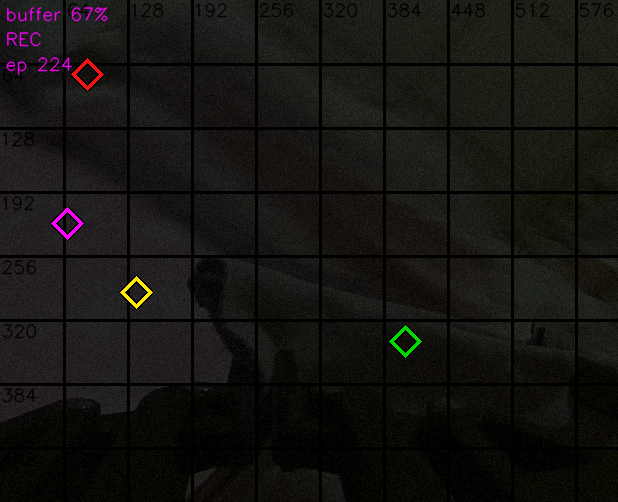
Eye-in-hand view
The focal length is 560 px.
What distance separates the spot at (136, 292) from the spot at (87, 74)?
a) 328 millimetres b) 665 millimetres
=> a
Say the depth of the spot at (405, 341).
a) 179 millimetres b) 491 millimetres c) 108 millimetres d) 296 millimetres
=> a
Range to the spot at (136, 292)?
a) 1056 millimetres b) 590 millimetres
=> b
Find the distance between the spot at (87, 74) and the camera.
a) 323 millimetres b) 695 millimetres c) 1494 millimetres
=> b
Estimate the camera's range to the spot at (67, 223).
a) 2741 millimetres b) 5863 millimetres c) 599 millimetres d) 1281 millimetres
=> c
